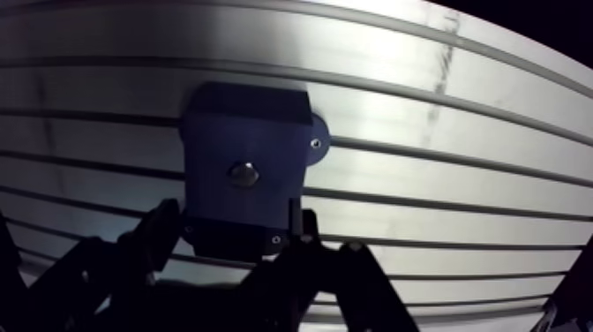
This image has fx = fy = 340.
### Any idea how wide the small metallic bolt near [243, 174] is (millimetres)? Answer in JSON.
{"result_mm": 18}

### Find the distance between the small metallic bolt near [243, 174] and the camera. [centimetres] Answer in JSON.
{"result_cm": 20.2}

